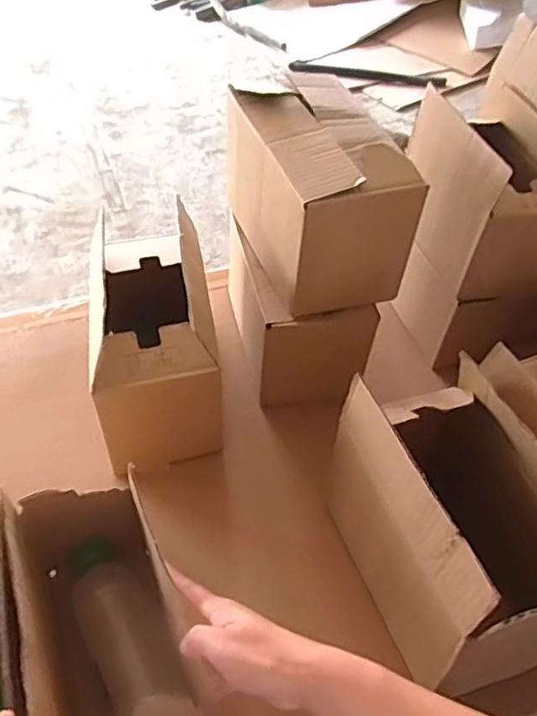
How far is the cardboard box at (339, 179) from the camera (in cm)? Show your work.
Endpoints: (323, 75), (323, 314)
True size ~ 27.0 cm
Size in pixels = 314 - 75 = 239 px
Focal length ~ 630 px
Depth = focal length * true size / size in pixels = 630 * 27.0 / 239 = 71.2 cm
